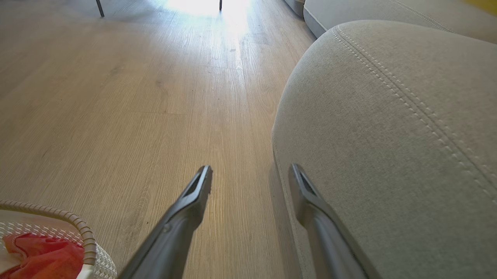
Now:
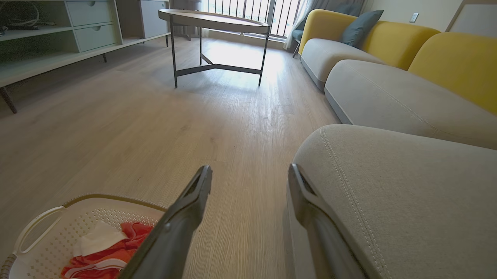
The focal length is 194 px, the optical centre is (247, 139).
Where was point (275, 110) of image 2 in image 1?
[244, 40]
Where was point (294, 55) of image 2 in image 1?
out of view
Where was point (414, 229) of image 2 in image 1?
out of view
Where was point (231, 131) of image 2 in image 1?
[187, 69]
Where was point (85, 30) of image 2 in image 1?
out of view
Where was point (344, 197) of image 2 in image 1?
[453, 165]
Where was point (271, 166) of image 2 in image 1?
[246, 112]
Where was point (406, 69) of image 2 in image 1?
out of view
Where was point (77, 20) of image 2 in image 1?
out of view
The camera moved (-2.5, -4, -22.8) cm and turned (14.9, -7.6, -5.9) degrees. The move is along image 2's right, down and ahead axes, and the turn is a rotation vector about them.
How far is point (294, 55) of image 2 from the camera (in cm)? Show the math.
In image 1: out of view, so can't triangulate
Depth ~ 303.1 cm
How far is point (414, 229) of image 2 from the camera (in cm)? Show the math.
In image 1: out of view, so can't triangulate
Depth ~ 23.4 cm
